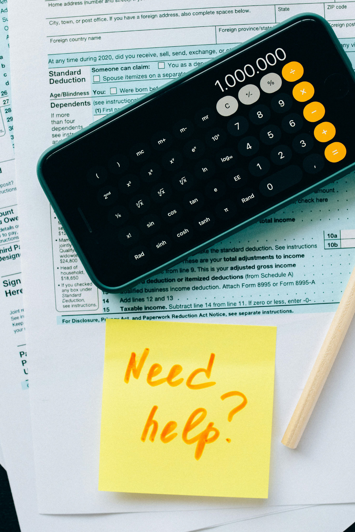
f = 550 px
- need distance the yellow sticky note at (186, 409) to pixel (84, 358)
(A) 51 mm
(B) 24 mm
- (A)
- please estimate depth for the yellow sticky note at (186, 409)
(A) 459 mm
(B) 245 mm
- (B)
- please estimate depth for pixel (116, 66)
(A) 983 mm
(B) 490 mm
(C) 244 mm
- (C)
- Would pixel (84, 358) be more than 200 mm from the camera in this shot?
(A) Yes
(B) No
- (A)
- Depth to pixel (25, 64), please.
(A) 151 mm
(B) 245 mm
(C) 397 mm
- (B)
- Report the depth value at pixel (66, 357).
(A) 481 mm
(B) 247 mm
- (B)
- Please compute the straight-line distance between pixel (25, 64) and pixel (66, 357).
(A) 211 mm
(B) 82 mm
(C) 132 mm
- (C)
